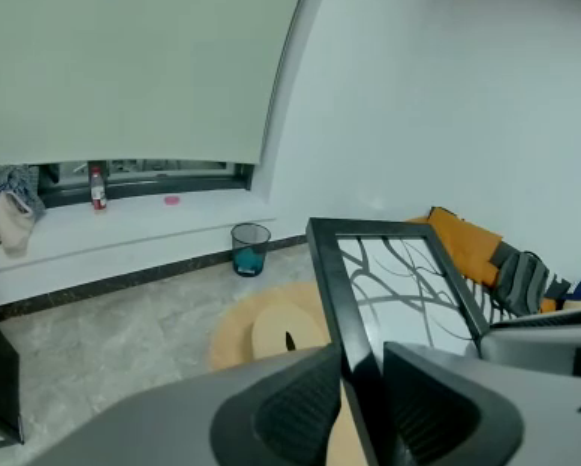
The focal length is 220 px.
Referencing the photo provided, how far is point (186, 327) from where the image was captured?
3.395 feet

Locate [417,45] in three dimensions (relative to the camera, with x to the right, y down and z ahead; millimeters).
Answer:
(900, -1532, 1292)

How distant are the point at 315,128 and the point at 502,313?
1.546m

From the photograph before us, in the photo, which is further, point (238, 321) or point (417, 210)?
point (417, 210)

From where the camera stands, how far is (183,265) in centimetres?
129.8

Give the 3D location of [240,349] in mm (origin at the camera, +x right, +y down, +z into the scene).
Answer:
(-134, 283, 537)

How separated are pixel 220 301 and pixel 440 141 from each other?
5.849ft

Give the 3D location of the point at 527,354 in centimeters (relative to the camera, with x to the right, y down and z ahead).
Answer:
(11.0, 6.3, 6.2)

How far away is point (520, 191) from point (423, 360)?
1659mm

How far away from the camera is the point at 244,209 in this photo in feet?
4.544

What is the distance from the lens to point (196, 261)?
1332 mm

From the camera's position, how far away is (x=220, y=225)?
4.302 ft

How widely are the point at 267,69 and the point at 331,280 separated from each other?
136.3cm

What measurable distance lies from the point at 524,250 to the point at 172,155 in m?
2.134

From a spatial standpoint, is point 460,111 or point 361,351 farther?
point 460,111

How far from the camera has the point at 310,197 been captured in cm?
159.9

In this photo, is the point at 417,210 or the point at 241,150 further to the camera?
the point at 417,210

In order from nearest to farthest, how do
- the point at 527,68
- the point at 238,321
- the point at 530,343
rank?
the point at 530,343
the point at 238,321
the point at 527,68

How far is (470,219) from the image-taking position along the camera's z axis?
48.51 inches

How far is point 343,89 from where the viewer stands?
1254 mm

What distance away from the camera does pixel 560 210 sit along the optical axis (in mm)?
739

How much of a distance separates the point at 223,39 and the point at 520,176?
1.880m

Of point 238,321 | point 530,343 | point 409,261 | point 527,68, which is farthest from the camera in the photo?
point 527,68
